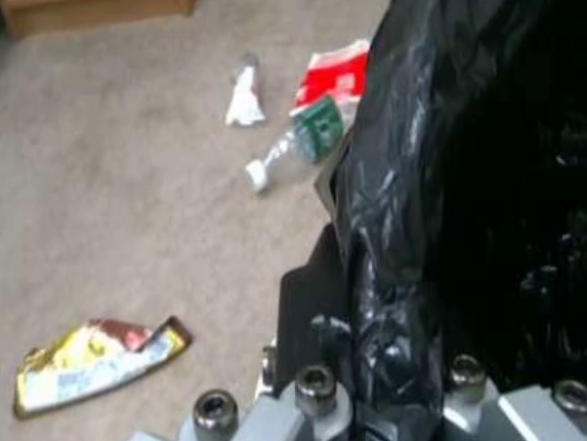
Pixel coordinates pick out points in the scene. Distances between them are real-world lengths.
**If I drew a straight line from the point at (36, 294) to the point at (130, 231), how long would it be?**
~5.5 in

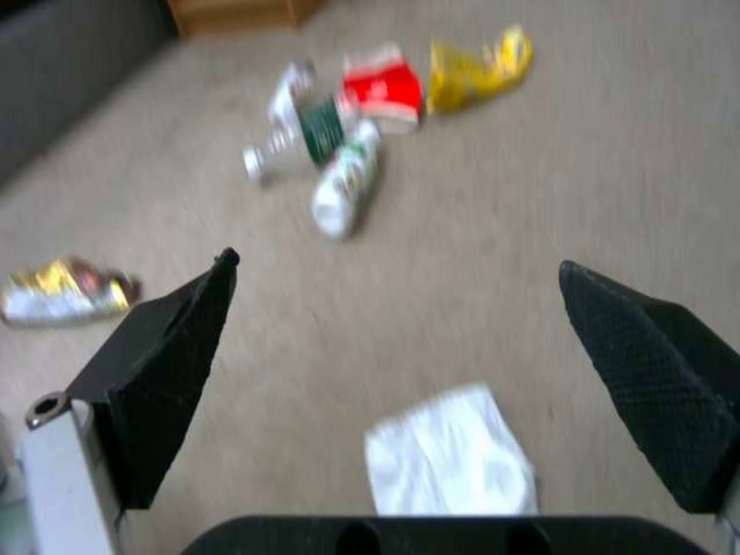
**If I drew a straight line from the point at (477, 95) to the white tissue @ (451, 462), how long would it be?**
~15.7 in

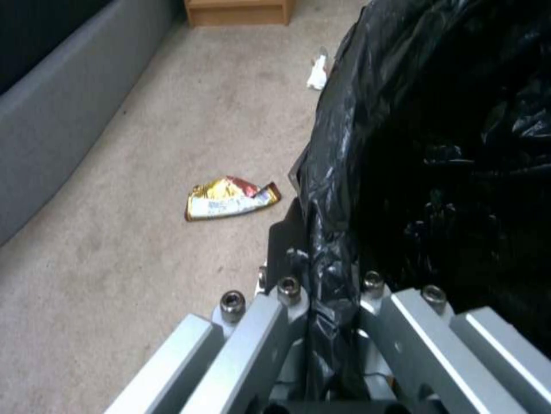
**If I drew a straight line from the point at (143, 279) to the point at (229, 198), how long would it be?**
~8.1 in

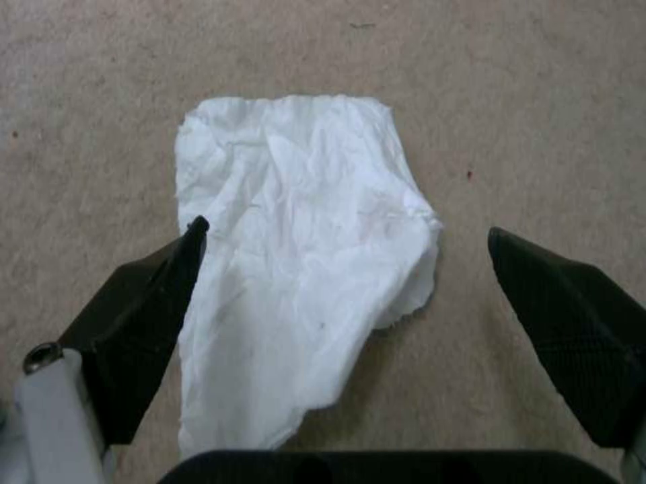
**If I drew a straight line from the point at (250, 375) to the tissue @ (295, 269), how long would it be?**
~1.3 in

